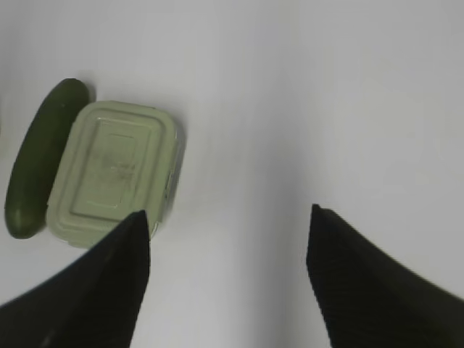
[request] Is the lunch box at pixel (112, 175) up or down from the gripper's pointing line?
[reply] Down
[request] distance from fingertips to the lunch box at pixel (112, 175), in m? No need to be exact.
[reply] 0.25 metres
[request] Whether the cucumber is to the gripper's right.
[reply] Nope
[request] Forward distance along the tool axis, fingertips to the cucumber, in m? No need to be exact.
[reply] 0.23 metres
